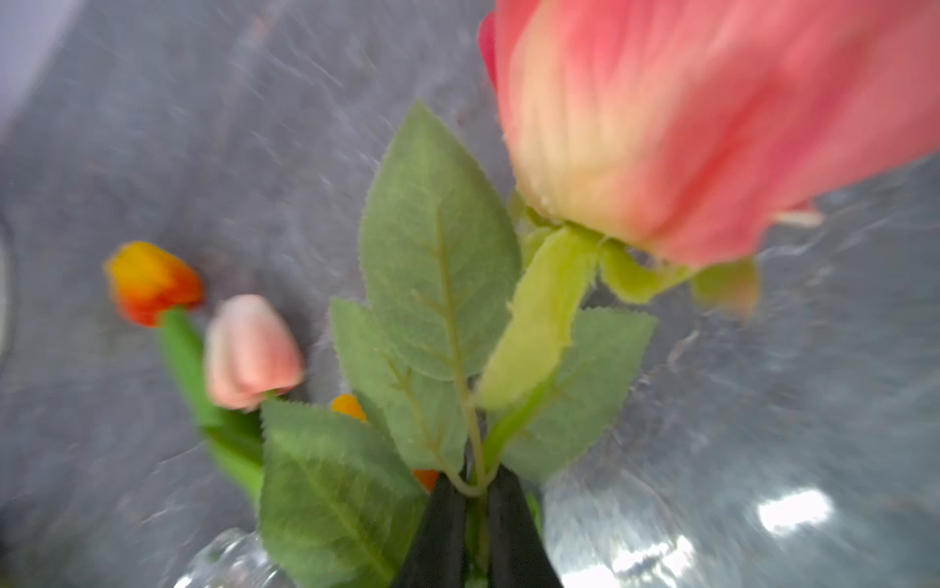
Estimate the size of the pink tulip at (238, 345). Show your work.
Real size ≈ 4.0 cm
Edge pixels: (218, 310), (265, 391)
Size in pixels = √((265 - 218)² + (391 - 310)²) = 94 px
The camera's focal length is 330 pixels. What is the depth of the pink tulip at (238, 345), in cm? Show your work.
Distance = focal length × real size / size in pixels = 330 × 4.0 / 94 = 14.0 cm
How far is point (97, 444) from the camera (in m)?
0.223
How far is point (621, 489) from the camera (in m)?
0.108
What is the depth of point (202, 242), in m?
0.187
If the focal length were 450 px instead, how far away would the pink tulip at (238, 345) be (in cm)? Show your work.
Distance = focal length × real size / size in pixels = 450 × 4.0 / 94 = 19.1 cm
